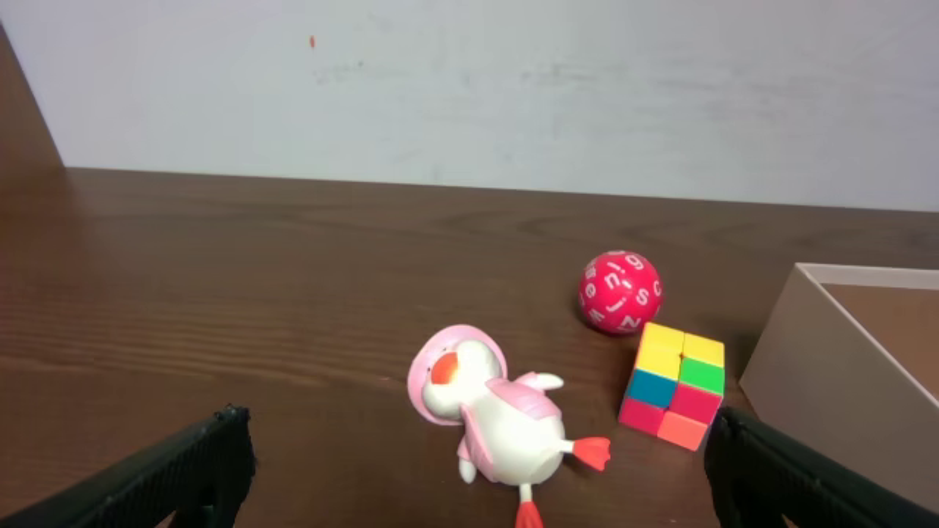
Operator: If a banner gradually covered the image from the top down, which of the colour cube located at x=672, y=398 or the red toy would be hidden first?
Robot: the red toy
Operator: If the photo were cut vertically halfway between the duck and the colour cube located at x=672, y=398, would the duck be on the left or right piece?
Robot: left
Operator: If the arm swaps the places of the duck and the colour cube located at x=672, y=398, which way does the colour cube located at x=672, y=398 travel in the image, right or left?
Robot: left
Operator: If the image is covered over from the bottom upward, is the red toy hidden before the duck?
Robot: no
